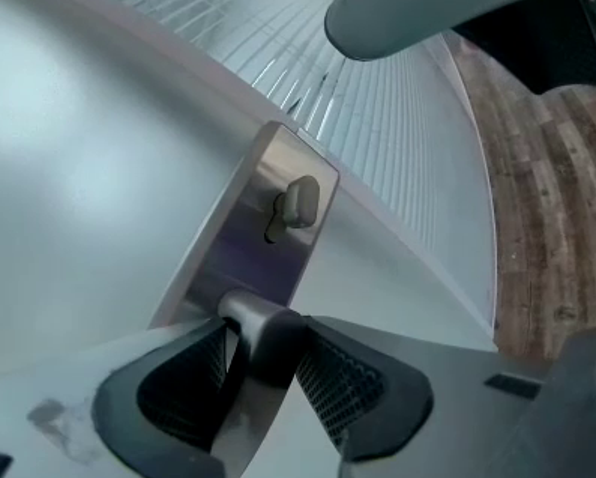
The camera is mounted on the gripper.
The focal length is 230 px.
lens-to-thumb-turn seen at (294,203) distance (millimetres): 123
the surface at (152,27) distance from viewpoint (millimetres): 130
the surface at (72,172) z distance from camera (millimetres): 119
the surface at (421,292) distance to camera (millimetres): 376
straight-line distance the surface at (66,227) to the thumb-turn seen at (294,203) (millimetres): 170
